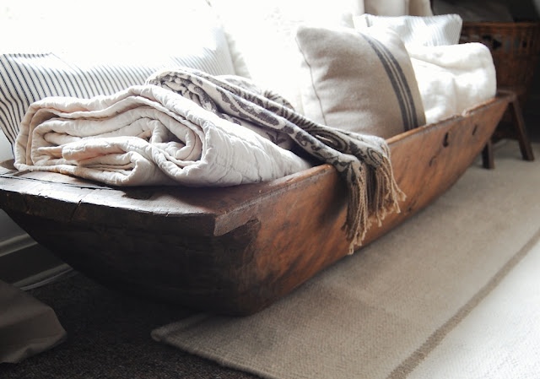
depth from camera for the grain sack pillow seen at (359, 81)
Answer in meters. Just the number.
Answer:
2.56
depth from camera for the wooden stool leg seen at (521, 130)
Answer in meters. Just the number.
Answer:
3.66
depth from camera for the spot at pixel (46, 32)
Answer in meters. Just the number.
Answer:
2.52
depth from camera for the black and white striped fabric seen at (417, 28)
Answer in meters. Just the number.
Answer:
3.36
